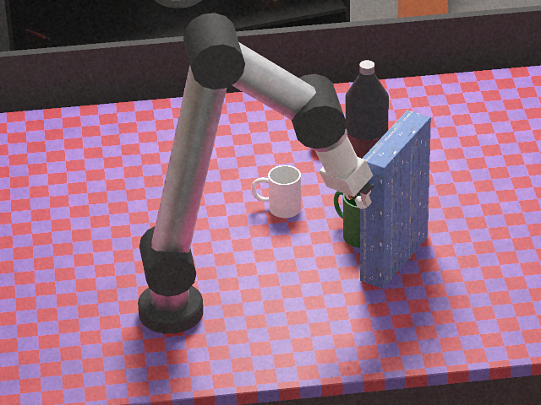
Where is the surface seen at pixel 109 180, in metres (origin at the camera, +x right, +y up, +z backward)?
(-0.339, 0.045, -4.703)

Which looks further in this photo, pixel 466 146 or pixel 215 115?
pixel 466 146

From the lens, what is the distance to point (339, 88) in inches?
195.10

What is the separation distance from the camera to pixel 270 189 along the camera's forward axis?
4568 millimetres

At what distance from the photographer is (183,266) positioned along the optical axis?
422.2cm

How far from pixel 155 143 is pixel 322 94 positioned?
814 mm

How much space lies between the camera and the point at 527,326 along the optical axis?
14.116 feet

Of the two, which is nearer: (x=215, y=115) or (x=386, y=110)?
(x=215, y=115)

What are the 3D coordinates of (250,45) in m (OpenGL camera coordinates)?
(-0.044, 0.349, -4.948)

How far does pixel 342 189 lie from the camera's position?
420.5 centimetres

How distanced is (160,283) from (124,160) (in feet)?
1.914

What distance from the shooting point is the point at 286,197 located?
4558 mm

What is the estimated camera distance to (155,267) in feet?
13.824

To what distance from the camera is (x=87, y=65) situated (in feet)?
16.168

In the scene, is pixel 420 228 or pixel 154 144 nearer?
pixel 420 228

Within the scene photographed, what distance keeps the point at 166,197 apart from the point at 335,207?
50.4cm

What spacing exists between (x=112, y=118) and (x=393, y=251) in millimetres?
816
